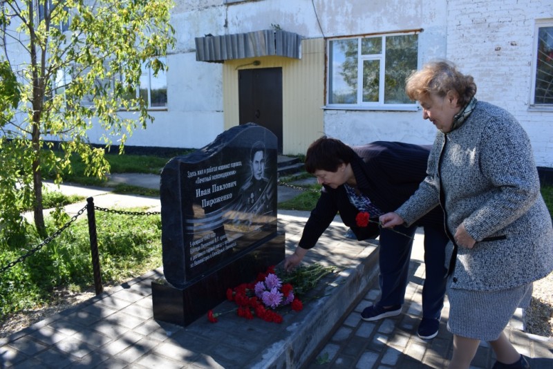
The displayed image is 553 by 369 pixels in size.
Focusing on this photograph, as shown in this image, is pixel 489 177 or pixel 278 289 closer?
pixel 489 177

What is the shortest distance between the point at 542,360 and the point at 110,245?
14.0 ft

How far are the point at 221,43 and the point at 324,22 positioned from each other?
2.60m

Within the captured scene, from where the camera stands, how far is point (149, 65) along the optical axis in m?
6.09

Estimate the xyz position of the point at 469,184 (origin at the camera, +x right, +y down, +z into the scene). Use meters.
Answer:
(0.92, 0.00, 2.27)

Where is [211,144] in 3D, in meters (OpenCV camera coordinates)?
(-0.48, -0.30, 3.52)

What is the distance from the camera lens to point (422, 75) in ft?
7.60

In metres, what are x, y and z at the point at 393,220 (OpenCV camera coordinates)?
(0.73, 0.22, 2.97)

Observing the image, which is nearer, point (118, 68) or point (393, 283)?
point (393, 283)

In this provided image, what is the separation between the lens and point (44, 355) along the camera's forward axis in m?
2.87

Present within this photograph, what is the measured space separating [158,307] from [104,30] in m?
3.65

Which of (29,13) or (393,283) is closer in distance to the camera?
(393,283)

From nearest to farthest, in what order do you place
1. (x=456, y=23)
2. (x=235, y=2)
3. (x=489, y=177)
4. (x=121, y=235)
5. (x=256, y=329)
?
(x=489, y=177)
(x=256, y=329)
(x=121, y=235)
(x=456, y=23)
(x=235, y=2)

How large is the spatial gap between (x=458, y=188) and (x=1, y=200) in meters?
4.55

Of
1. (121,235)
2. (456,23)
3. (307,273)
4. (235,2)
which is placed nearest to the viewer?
(307,273)

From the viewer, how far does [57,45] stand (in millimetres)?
5531

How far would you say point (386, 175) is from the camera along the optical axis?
10.7 feet

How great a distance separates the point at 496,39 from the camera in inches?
363

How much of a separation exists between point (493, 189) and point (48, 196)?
7.63m

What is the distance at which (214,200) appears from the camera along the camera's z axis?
3.41m

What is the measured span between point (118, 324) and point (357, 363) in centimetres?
164

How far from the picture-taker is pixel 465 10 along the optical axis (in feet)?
31.0

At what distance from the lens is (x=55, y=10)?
18.3 feet
